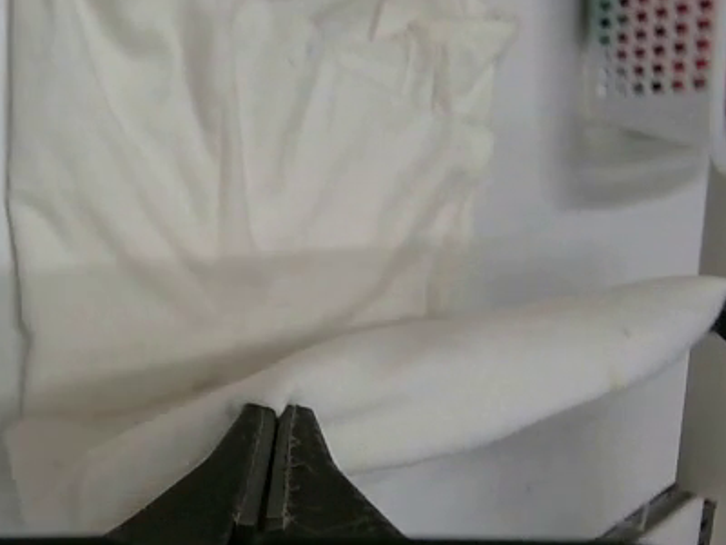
**Is the gap between the camera and point (84, 298) smaller than 6 inches?**
no

**Report the depth value at point (639, 66). Measure in inches. Leave out the unit.**
18.3

**What's the range from the camera to point (579, 366), in inches? Leave out the unit.**
9.0

**Who is nearer to the camera, point (66, 297) or point (554, 453)?**
point (66, 297)

